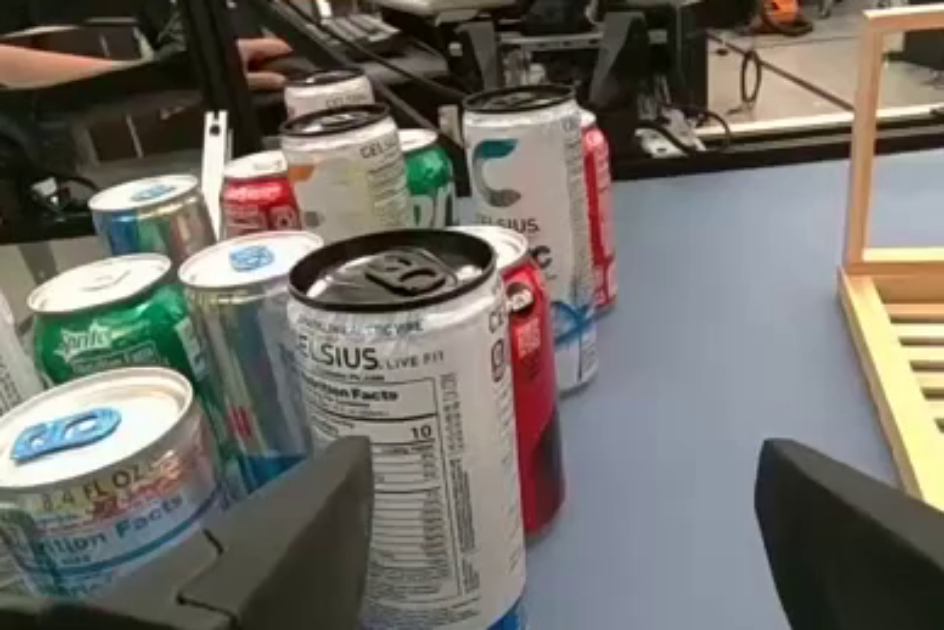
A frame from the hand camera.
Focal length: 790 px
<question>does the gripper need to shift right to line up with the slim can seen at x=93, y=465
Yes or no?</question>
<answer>no</answer>
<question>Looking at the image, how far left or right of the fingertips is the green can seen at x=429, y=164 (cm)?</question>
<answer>Close to 5.7 cm left.</answer>
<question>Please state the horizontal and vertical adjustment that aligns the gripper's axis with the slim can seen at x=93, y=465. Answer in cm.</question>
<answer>Move the gripper 10.8 cm left and 3.7 cm down.</answer>
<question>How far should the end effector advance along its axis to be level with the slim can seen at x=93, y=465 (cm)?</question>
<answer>Approx. 6.6 cm.</answer>
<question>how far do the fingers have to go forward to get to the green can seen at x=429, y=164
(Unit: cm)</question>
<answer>Something like 37.2 cm.</answer>
